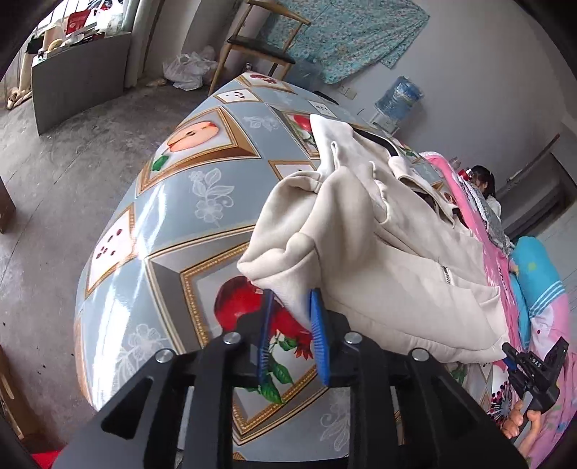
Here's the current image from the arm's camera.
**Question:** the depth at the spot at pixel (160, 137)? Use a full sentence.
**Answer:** The z-distance from the camera to the spot at pixel (160, 137) is 78.7 centimeters.

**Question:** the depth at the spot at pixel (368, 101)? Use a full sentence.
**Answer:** The z-distance from the camera to the spot at pixel (368, 101) is 159.7 centimeters.

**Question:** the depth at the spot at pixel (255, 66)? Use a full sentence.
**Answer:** The z-distance from the camera to the spot at pixel (255, 66) is 137.2 centimeters.

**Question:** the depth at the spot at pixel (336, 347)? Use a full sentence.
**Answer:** The z-distance from the camera to the spot at pixel (336, 347) is 7.5 centimeters.

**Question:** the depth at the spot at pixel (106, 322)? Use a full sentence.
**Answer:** The z-distance from the camera to the spot at pixel (106, 322) is 10.0 centimeters.

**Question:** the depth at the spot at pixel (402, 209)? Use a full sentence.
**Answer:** The z-distance from the camera to the spot at pixel (402, 209) is 27.8 centimeters.

